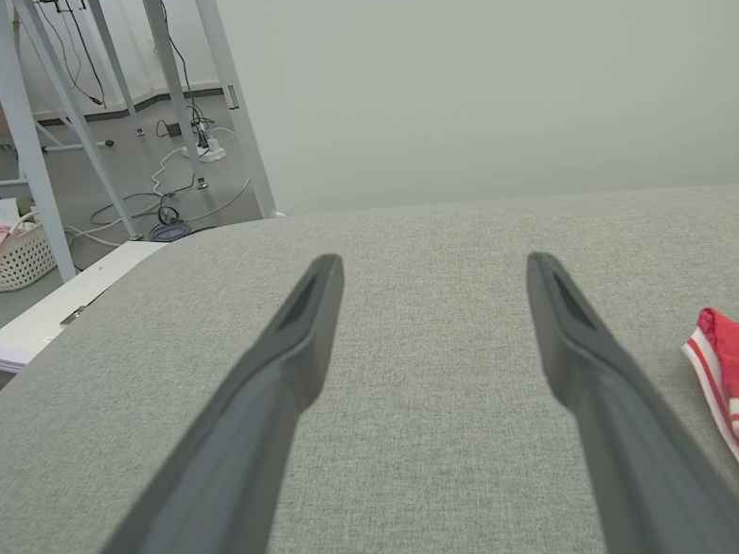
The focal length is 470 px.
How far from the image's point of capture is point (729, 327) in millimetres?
221

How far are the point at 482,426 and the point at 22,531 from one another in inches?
9.61

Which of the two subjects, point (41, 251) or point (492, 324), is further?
point (41, 251)

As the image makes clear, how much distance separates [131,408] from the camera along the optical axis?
1.023ft

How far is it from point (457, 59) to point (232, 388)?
0.63 m

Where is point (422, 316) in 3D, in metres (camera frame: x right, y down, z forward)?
(0.037, 0.027, 0.321)

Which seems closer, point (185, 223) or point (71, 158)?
point (185, 223)

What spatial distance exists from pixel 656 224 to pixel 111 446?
0.42 m

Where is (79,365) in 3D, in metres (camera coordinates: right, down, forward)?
(-0.217, 0.066, 0.369)

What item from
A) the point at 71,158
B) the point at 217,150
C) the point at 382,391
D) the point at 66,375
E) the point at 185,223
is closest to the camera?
the point at 382,391

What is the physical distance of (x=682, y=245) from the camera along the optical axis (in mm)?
331

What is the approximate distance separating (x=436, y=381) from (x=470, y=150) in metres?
0.49

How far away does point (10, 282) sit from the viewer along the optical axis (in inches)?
49.51

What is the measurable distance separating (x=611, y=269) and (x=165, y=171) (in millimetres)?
1946

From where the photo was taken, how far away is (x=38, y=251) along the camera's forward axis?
127.2cm

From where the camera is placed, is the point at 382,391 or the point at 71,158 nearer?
the point at 382,391

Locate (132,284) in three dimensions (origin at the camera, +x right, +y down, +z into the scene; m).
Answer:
(-0.229, 0.006, 0.470)

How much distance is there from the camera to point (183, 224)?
1.45 meters

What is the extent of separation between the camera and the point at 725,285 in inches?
11.23

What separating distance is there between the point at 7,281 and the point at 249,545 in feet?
4.92

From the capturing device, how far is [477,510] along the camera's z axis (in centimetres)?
21.3

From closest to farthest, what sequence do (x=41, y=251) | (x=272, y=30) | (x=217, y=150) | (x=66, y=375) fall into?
1. (x=66, y=375)
2. (x=272, y=30)
3. (x=41, y=251)
4. (x=217, y=150)

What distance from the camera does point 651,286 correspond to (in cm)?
29.7
